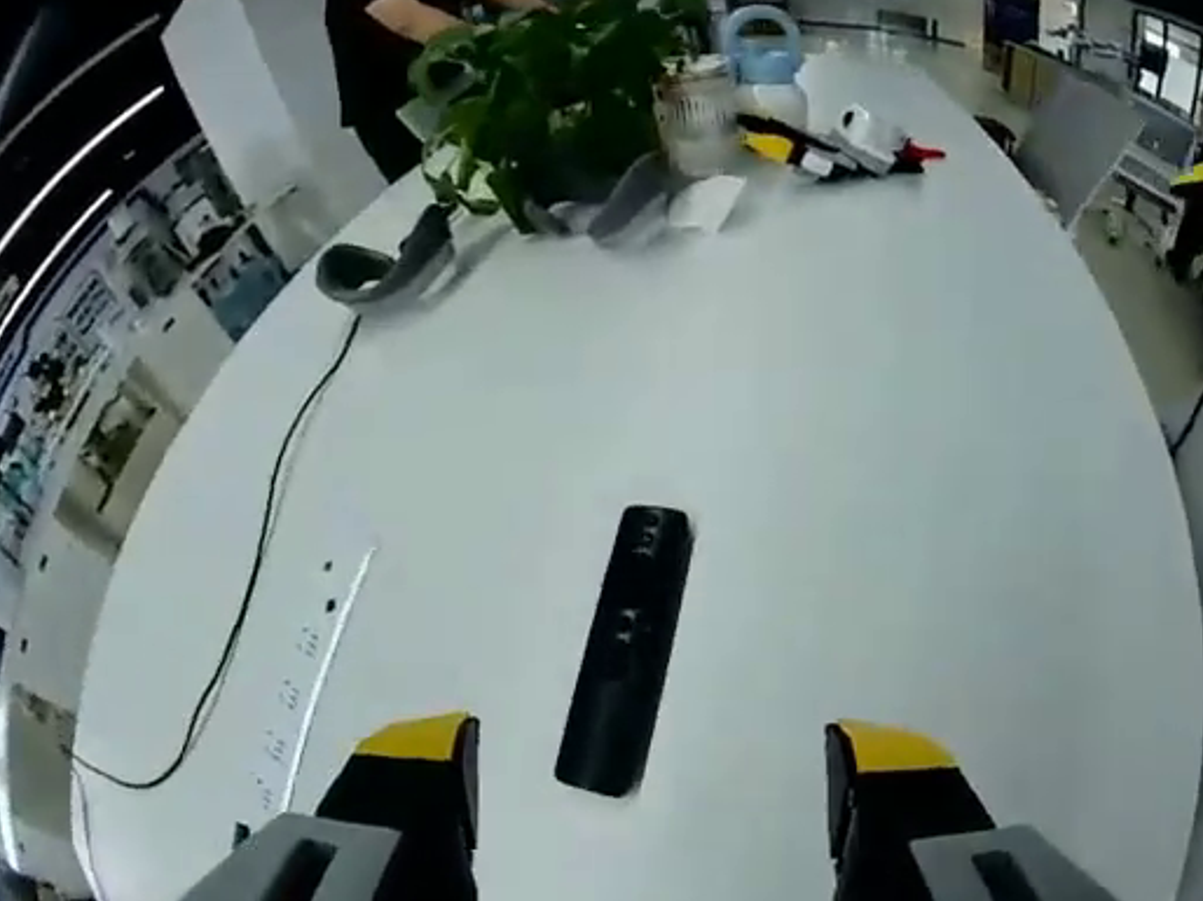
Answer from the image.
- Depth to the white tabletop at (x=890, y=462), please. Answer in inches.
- Approximately 10.5 inches
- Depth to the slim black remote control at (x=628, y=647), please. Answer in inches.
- Approximately 9.0 inches
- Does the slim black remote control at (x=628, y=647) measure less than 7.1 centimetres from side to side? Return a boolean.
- True
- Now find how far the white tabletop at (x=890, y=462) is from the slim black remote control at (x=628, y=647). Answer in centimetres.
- Approximately 18.0 centimetres
